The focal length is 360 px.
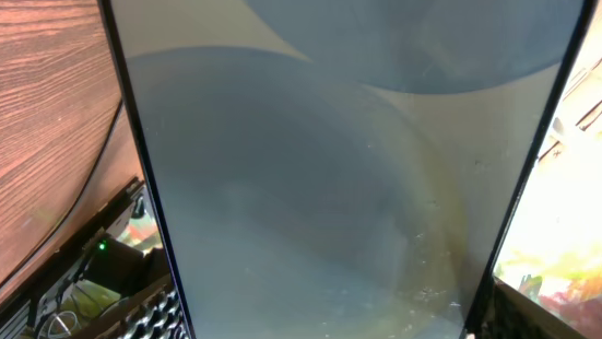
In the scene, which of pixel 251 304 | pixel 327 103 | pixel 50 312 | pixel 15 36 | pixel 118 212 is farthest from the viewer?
pixel 118 212

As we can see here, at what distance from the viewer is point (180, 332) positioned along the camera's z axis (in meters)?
0.084

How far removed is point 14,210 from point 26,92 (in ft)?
0.418

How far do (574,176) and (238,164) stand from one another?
1.271 metres

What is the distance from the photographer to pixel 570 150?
0.964 m

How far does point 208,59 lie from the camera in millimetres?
64

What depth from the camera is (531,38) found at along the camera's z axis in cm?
5.9

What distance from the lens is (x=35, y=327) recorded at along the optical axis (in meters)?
0.437

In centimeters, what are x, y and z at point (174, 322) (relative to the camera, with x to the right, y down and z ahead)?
(-2.8, 3.3, 7.9)

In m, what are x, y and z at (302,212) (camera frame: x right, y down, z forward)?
(0.000, 0.010, 0.079)

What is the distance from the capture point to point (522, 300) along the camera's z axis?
7.5 centimetres

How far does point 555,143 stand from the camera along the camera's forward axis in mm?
949

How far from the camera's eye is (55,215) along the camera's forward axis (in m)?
0.409

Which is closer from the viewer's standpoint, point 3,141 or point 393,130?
point 393,130

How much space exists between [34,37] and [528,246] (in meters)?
1.438

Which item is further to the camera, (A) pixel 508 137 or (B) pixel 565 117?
(B) pixel 565 117

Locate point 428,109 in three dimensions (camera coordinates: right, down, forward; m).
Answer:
(0.024, -0.011, 0.066)

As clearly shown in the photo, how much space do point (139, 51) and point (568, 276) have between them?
1707 mm

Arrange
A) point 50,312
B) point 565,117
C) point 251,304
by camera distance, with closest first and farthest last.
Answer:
point 251,304
point 50,312
point 565,117

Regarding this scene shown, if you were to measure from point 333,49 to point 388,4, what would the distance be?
1.2cm

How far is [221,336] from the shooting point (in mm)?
99

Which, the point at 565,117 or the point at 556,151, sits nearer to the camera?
the point at 565,117

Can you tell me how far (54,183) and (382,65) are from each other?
15.97 inches
